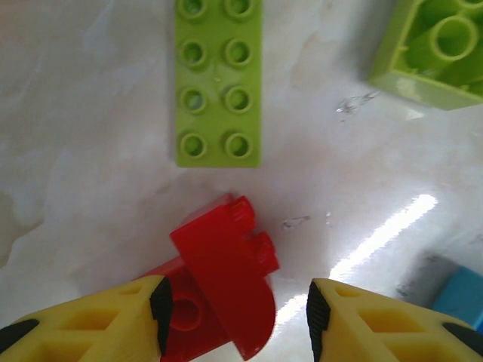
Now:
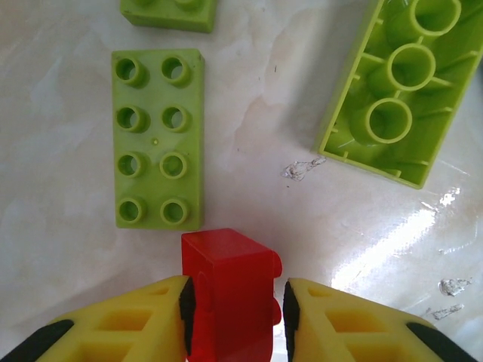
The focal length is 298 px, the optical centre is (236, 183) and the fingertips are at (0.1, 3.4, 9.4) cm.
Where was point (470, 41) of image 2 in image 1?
out of view
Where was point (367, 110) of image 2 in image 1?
[432, 30]
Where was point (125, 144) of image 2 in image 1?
[190, 79]
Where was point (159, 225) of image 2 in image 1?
[224, 159]
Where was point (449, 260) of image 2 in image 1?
out of view
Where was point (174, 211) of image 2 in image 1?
[239, 145]
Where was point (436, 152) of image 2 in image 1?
out of view
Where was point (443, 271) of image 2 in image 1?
out of view
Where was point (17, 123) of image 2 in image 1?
[69, 67]
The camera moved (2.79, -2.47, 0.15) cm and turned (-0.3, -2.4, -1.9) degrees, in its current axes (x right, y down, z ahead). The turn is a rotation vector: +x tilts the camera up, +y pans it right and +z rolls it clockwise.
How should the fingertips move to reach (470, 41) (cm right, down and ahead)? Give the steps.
Match in image 1: out of view, so can't triangulate
Depth ≈ 8.3 cm
Right of the camera = (x − centre x) × depth / focal length = (470 − 236) × 8.3 / 298 = 6.5 cm
Down from the camera = (y − centre y) × depth / focal length = (41 − 183) × 8.3 / 298 = -4.0 cm
Offset = (right, down, depth) − fingertips = (6.5, -4.0, 8.3) − (0.1, 3.4, 9.4) = (6.4, -7.4, -1.1) cm
Is that point where the fingertips would close? no
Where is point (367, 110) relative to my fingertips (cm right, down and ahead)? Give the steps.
Match in image 1: (432, 30)
Lens distortion: small
With the camera's turn undone = (432, 30) rotated by (0.3, 2.4, 1.9) degrees = (456, 30)
Parallax in x = 456 − 367 = 89 px
Pixels from centre = 456 − 236 = 220 px
Depth = (focal length × move right − pixels from centre × move ahead) / parallax = (298 × 2.79 − 220 × 0.15) / 89 = (831.42 − 33) / 89 = 798.42 / 89 = 9.0 cm
Right of the camera = (x − centre x) × depth / focal length = (367 − 236) × 9.0 / 298 = 4.0 cm
Down from the camera = (y − centre y) × depth / focal length = (110 − 183) × 9.0 / 298 = -2.2 cm
Offset = (right, down, depth) − fingertips = (4.0, -2.2, 9.0) − (0.1, 3.4, 9.4) = (3.9, -5.6, -0.4) cm
Is that point where the fingertips would close? no
